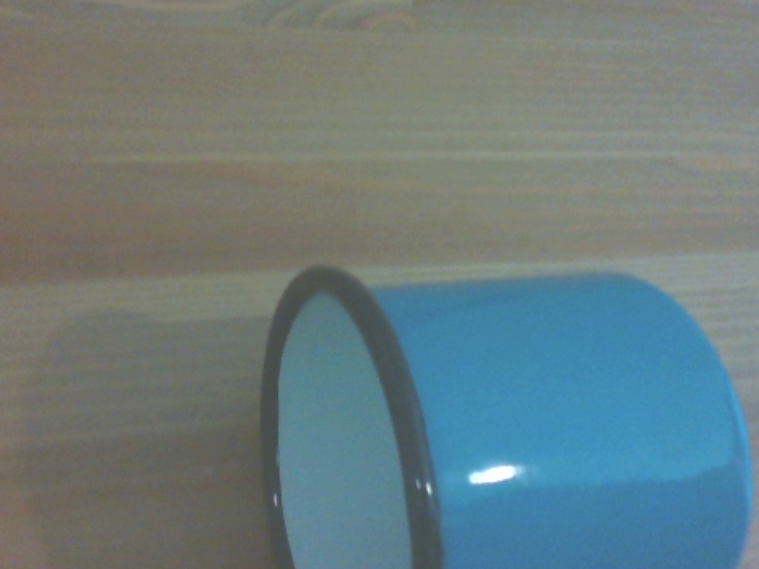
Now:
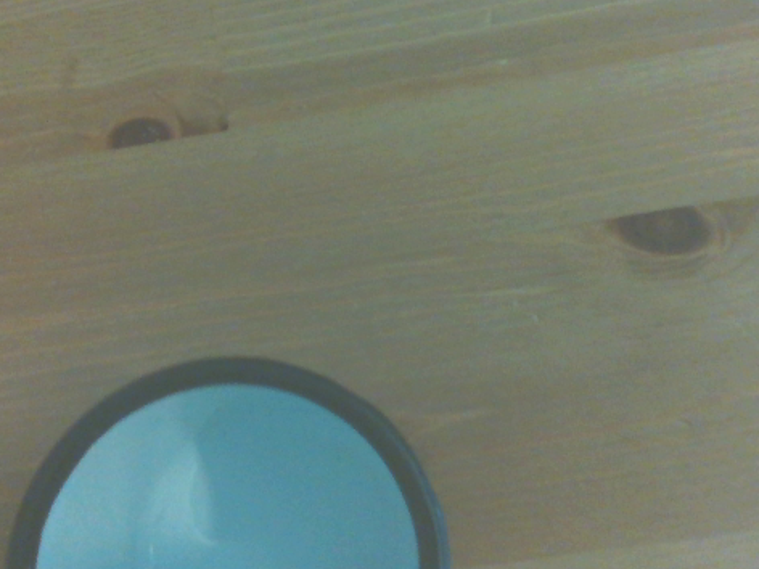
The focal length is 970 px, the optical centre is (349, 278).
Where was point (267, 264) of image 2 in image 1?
out of view
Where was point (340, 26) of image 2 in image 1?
[18, 400]
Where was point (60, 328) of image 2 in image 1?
out of view
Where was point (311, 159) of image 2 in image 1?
out of view
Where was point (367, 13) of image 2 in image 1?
[56, 387]
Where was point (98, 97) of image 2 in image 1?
out of view
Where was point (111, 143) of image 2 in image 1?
out of view
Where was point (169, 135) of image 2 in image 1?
out of view
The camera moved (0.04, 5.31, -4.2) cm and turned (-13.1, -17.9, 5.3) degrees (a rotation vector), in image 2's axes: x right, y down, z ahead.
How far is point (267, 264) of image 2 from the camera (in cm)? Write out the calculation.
Same point in image 1: out of view, so can't triangulate
Depth by eye ≈ 28.4 cm
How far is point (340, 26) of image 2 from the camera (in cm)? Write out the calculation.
Same point in image 1: (18, 400)
Lens distortion: small
Corrected for the turn = (18, 400) rotated by (13.1, 17.9, -5.3) degrees = (336, 190)
Shift in y = 190 − 26 = 164 px
Pixels from centre = 190 − 278 = -88 px
Depth = (focal length × move down − pixels from centre × move ahead) / shift = (970 × 5.31 − (-88) × (-4.2)) / 164 = (5150.7 − 369.6) / 164 = 4781.1 / 164 = 29.2 cm
